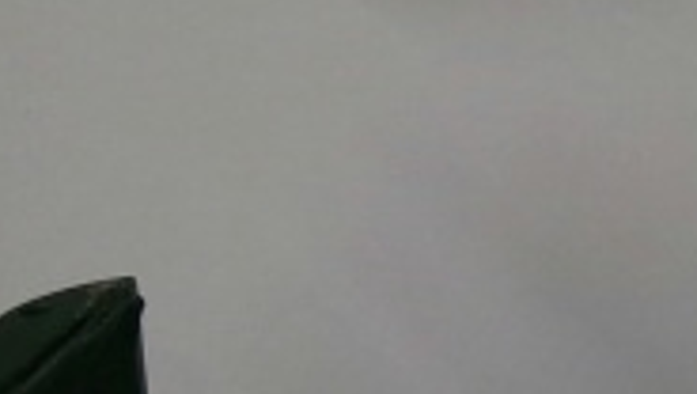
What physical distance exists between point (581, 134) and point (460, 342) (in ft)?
0.23

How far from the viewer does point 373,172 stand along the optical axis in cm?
21.5

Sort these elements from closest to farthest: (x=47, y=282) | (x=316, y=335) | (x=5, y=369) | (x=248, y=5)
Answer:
(x=5, y=369), (x=316, y=335), (x=47, y=282), (x=248, y=5)

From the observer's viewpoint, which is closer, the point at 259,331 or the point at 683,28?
the point at 259,331

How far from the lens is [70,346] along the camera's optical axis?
0.08 metres

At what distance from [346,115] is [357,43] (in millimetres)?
30

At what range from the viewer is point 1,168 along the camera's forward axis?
0.786 feet

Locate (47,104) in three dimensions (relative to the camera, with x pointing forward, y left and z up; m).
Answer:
(0.255, 0.086, 0.026)

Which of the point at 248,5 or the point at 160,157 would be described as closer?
the point at 160,157

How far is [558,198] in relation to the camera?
197mm

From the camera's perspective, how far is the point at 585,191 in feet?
0.65

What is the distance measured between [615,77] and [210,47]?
12.1 cm

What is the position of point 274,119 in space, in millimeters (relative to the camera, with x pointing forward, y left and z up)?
(234, 19, 21)

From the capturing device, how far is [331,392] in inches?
6.89

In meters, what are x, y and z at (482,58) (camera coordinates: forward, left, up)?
(0.236, -0.039, 0.039)

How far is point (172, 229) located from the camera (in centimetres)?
21.4

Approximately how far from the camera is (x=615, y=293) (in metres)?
0.18

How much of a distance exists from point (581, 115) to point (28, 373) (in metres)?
0.17

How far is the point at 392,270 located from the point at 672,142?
7.9 centimetres

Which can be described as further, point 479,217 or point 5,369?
point 479,217

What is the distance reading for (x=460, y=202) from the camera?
203 mm

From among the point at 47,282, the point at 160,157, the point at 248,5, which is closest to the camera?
the point at 47,282

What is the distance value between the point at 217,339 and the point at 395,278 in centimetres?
4.2
